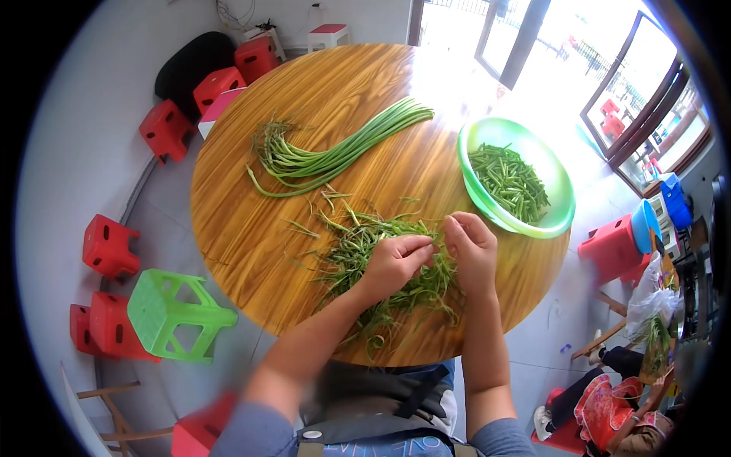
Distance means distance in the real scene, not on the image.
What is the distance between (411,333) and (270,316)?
0.784ft

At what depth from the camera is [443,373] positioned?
0.476 meters

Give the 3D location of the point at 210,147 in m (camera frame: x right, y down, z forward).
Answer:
(-0.435, -0.238, 0.486)

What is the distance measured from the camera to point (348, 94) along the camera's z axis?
563mm

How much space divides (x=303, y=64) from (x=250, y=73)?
3.735ft

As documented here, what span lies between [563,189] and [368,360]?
550 mm

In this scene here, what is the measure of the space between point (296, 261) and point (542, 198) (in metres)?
0.545

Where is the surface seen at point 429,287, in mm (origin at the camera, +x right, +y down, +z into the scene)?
(96, 86, 377)

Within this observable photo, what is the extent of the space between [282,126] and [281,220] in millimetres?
252

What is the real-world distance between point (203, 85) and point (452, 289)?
1.728m

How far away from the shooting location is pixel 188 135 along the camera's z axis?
4.251 ft

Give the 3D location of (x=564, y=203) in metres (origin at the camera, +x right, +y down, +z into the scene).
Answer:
(0.436, -0.073, 0.392)

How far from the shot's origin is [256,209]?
42.5cm

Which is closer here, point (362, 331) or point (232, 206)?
point (362, 331)

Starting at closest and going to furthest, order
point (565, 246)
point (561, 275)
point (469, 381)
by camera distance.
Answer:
1. point (469, 381)
2. point (565, 246)
3. point (561, 275)

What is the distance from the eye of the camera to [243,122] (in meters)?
0.514

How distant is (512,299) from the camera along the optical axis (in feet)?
1.240

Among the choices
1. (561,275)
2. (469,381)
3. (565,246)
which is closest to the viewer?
(469,381)

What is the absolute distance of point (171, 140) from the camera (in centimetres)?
107.5

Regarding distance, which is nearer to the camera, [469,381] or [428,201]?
[469,381]

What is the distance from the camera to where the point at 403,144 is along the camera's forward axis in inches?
19.56

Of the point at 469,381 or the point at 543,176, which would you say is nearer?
the point at 469,381

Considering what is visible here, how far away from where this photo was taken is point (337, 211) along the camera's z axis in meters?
0.425
